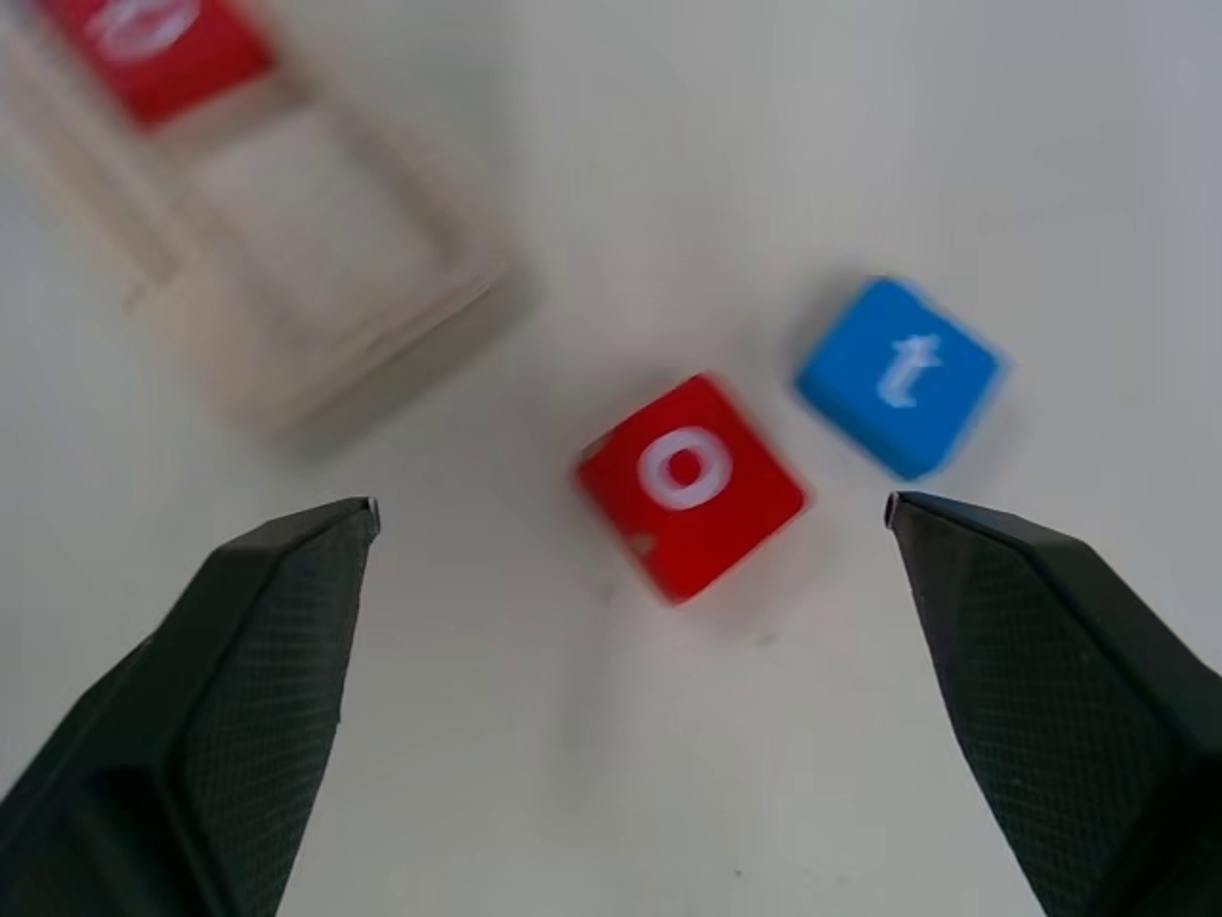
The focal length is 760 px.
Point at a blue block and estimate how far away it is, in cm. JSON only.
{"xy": [902, 377], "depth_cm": 15.8}
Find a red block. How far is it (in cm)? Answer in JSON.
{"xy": [690, 486], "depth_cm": 14.3}
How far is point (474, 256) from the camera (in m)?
0.165
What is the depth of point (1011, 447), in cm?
15.7
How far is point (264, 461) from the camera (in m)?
0.145
